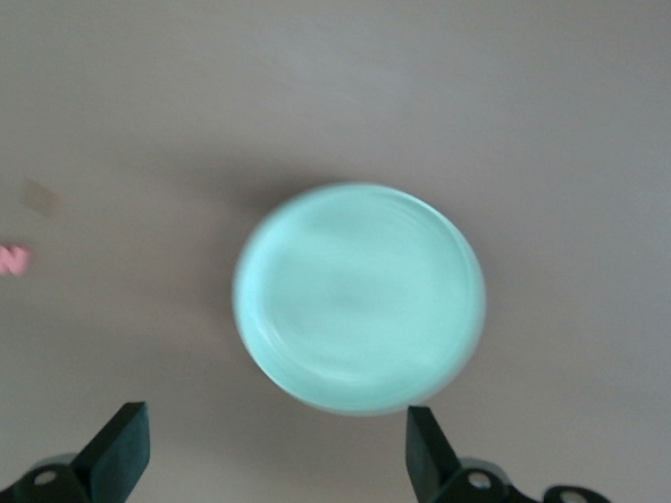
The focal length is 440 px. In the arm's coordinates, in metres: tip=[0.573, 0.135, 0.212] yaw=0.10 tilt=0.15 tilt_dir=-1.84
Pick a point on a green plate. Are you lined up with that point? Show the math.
Green plate: pixel (360, 299)
Spot straight below the gripper: (308, 264)
Error right in the picture ≈ 0.044 m
Error up in the picture ≈ -0.032 m
Picture right, in the arm's axes = (cos(yaw), sin(yaw)) = (cos(0.10), sin(0.10)) = (0.995, 0.100)
Picture up, in the arm's axes = (-sin(yaw), cos(yaw)) = (-0.100, 0.995)
Move = error right × picture right + error up × picture up = 0.044 × (0.995, 0.100) + (-0.032) × (-0.100, 0.995) = (0.047, -0.027) m
Goal = tip + move = (0.573, 0.135) + (0.047, -0.027) = (0.620, 0.108) m
Distance to move = √(0.047² + (-0.027)²) = 0.054 m
Lined up (within 0.02 m)? 0.054 ≥ 0.02, so no
